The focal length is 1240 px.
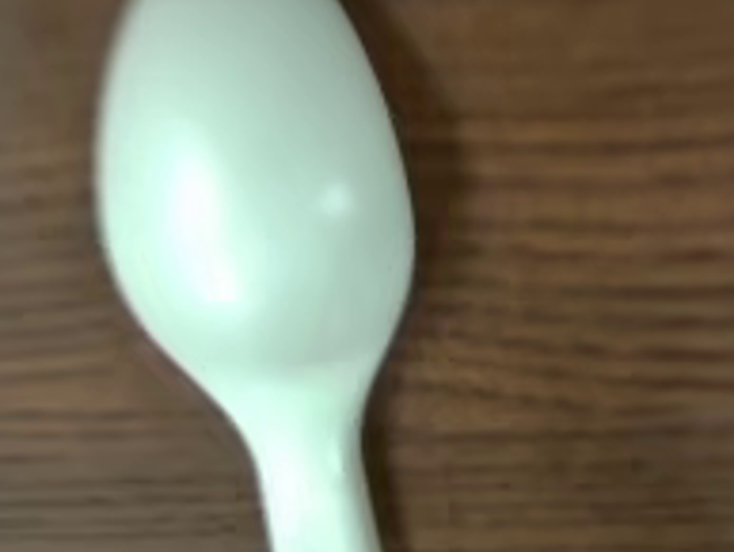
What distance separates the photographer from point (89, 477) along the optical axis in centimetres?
15.1

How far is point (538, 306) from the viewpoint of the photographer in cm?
13.8

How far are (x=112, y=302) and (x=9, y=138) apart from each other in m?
0.022

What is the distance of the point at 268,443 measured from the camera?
0.139 m

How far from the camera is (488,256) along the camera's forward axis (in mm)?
138

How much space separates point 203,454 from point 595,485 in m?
0.046

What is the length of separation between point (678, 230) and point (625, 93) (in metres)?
0.016

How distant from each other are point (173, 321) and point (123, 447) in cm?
2.4

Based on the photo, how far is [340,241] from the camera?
12.8cm

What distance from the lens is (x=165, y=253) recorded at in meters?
0.129

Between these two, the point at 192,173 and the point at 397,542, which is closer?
the point at 192,173

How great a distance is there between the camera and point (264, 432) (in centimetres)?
13.9

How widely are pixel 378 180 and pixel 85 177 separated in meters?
0.036

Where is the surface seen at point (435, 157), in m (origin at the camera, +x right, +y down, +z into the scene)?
(0.008, -0.013, 0.136)

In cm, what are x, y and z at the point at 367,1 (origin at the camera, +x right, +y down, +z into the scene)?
(0.0, -3.0, 13.3)

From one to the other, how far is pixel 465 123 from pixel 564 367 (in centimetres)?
3.0

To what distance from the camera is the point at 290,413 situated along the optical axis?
5.38 inches

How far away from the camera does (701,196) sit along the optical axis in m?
0.133

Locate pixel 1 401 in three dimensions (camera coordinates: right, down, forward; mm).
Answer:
(-44, 15, 151)
